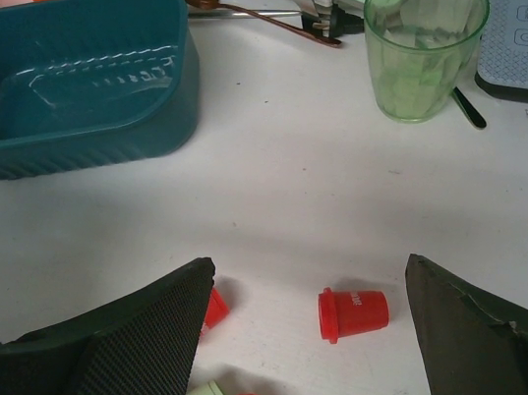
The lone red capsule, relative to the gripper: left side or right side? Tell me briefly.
Right, no doubt.
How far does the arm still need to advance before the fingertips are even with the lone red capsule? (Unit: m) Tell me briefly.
Something like 0.029 meters.
